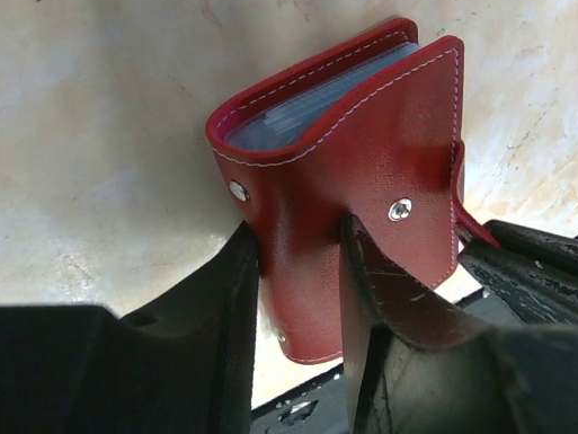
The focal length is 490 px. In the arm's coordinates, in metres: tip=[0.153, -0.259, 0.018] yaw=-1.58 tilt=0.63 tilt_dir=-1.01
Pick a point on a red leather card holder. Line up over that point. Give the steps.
Red leather card holder: pixel (346, 152)
Where the gripper would land: (302, 226)
Error right in the image ≈ 0.005 m
Error up in the image ≈ 0.032 m
Image right, in the arm's axes = (cos(yaw), sin(yaw)) = (cos(-1.58), sin(-1.58)) = (-0.009, -1.000)
Image up, in the arm's axes = (-sin(yaw), cos(yaw)) = (1.000, -0.009)
Move = error right * image right + error up * image up = 0.005 * (-0.009, -1.000) + 0.032 * (1.000, -0.009) = (0.032, -0.005) m
New position = tip + move = (0.153, -0.259) + (0.032, -0.005) = (0.185, -0.264) m
Length of the move = sqrt(0.032^2 + (-0.005)^2) = 0.032 m
Lined up already (within 0.02 m)? 0.032 >= 0.02, so no
